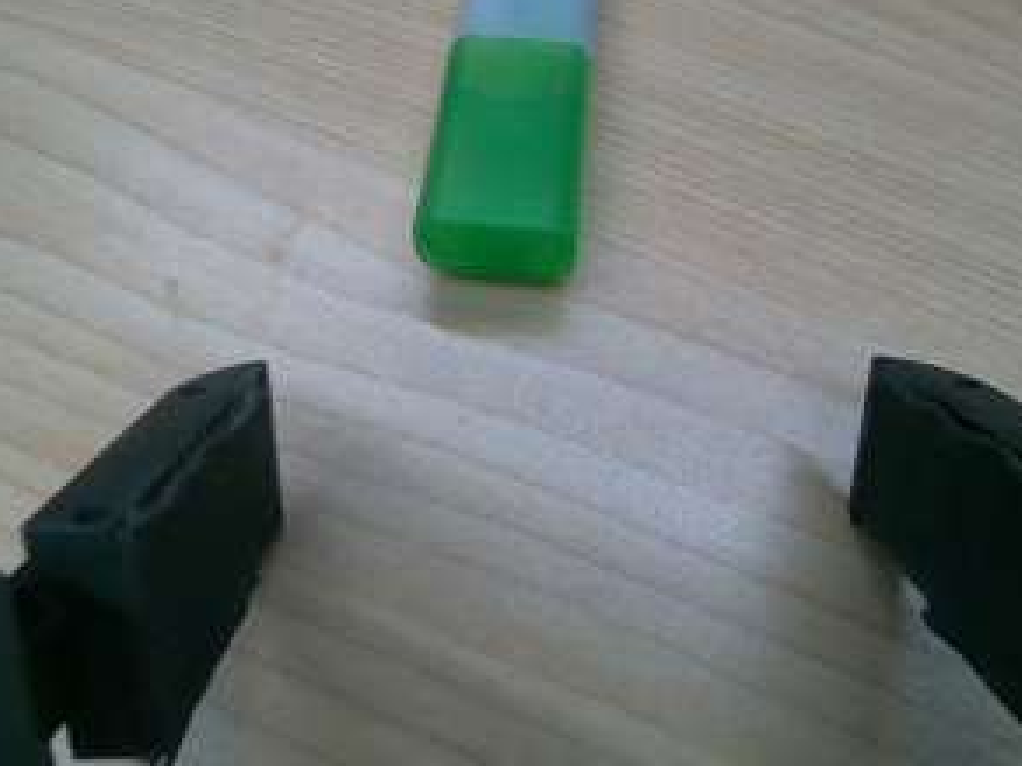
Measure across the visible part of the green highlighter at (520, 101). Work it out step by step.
True size: about 2.3 cm
Edge pixels: (442, 95), (585, 106)
Size in the image = sqrt((585 - 442)^2 + (106 - 95)^2) = 143 px
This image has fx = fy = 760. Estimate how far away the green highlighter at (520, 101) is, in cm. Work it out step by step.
Depth = focal length * true size / size in the image = 760 * 2.3 / 143 = 12.2 cm
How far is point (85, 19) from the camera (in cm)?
15.3
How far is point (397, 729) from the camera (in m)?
0.09
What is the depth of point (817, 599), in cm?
9.9
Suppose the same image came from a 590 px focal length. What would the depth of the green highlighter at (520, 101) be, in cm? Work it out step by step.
Depth = focal length * true size / size in the image = 590 * 2.3 / 143 = 9.5 cm
